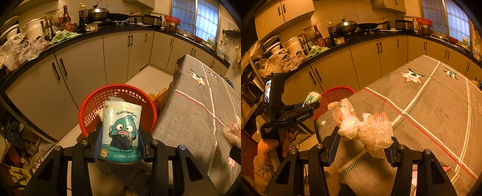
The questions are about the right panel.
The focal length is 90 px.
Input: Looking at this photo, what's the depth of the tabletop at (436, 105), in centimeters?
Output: About 19.4 cm.
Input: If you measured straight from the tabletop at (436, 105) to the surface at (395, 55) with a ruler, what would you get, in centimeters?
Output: Roughly 122.7 cm.
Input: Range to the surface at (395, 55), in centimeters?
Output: Looks like 114.5 cm.
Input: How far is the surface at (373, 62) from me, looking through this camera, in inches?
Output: Estimated at 39.4 in.
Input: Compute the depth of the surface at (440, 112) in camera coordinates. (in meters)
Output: It's 0.179 m away.
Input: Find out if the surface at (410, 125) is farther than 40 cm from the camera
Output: no
